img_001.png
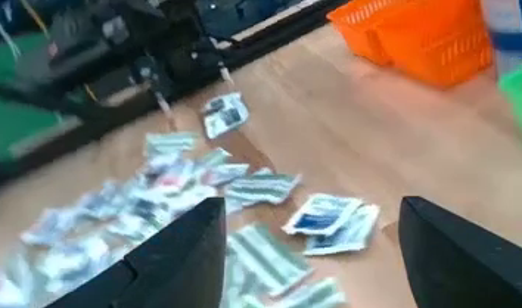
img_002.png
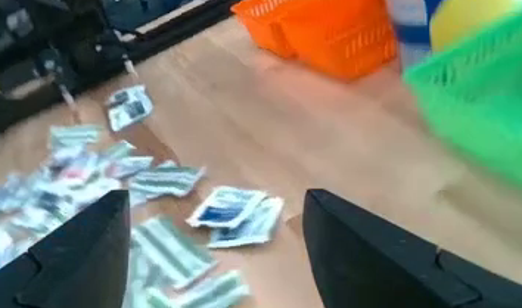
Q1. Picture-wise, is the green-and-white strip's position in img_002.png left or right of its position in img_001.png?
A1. left

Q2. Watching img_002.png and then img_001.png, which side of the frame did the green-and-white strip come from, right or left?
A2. left

